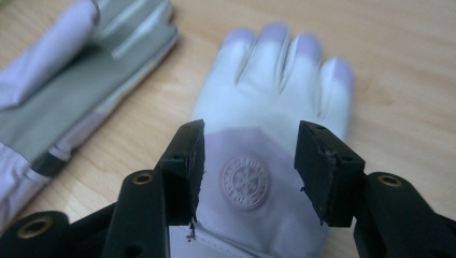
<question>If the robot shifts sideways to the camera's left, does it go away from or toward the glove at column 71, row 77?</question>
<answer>Toward.</answer>
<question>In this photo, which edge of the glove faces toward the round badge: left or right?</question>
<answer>Right.</answer>
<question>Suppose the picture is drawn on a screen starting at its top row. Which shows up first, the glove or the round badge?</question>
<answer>The glove.</answer>
